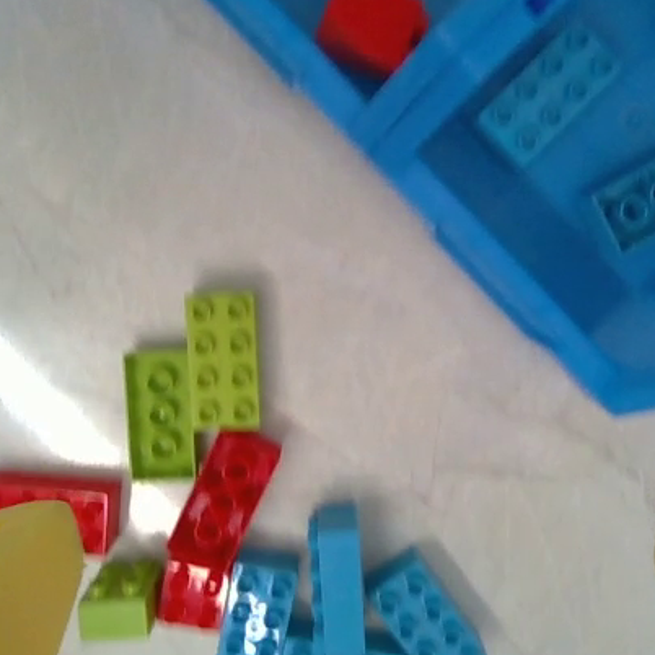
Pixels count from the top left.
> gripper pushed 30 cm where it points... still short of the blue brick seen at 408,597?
No.
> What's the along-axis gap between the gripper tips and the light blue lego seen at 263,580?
14.6 cm.
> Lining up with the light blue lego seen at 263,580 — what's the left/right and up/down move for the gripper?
Left 4.7 cm, then down 18.9 cm.
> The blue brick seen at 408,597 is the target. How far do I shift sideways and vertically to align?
Right 2.3 cm, then down 20.0 cm.
